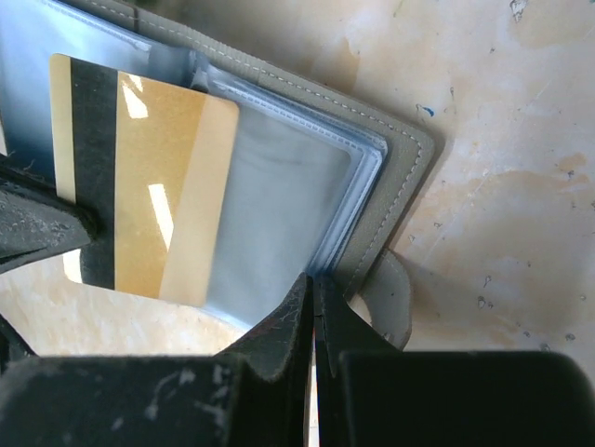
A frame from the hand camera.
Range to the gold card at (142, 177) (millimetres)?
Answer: 136
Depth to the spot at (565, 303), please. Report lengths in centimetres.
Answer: 10.4
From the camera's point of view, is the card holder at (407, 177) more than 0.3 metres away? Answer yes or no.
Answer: No.
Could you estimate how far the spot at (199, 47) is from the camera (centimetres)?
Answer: 13.0
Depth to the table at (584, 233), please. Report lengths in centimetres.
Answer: 10.0
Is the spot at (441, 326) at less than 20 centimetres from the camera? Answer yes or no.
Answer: Yes.
